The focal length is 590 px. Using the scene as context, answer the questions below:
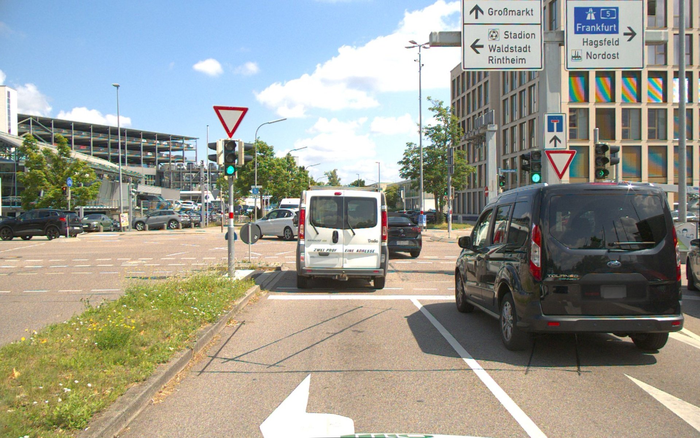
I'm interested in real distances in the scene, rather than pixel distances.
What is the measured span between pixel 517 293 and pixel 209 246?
20.1 metres

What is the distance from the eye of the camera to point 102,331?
6877mm

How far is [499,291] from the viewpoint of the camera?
7302 millimetres

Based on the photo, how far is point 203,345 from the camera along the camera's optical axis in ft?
21.3

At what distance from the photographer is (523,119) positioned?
66.3 m

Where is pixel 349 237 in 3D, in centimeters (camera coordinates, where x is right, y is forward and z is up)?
(-11, 1127, -41)

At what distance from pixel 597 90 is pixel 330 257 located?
53900 millimetres

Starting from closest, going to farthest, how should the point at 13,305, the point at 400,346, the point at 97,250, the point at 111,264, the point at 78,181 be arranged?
the point at 400,346
the point at 13,305
the point at 111,264
the point at 97,250
the point at 78,181

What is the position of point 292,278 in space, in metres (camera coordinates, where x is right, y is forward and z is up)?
(-1.48, 13.88, -1.42)

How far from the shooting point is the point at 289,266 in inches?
674

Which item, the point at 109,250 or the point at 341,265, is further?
the point at 109,250

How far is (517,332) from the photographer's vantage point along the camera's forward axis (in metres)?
6.63

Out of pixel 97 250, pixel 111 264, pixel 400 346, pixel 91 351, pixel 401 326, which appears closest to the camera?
pixel 91 351

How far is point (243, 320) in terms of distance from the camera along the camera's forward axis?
8388mm

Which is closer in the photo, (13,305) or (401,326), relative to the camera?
(401,326)

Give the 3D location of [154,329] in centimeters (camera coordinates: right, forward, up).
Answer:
(-230, 670, -123)

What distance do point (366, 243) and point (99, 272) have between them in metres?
8.42

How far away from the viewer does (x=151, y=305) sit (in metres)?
8.40

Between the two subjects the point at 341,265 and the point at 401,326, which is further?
the point at 341,265

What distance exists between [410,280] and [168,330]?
797 centimetres

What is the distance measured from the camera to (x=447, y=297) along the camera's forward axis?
1090cm

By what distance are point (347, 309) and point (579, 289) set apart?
422 centimetres

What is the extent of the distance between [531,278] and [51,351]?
4.84 metres
